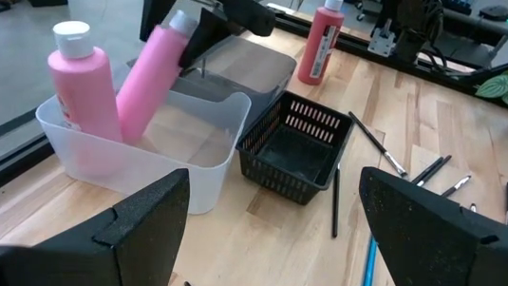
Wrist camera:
For my lab report, what is the width of the pink bottle @ x=152, y=72? I need it in cm. Answer: 4.7 centimeters
What is the longest measurement of the pink bottle @ x=152, y=72? I need it in cm. Answer: 15.1 centimeters
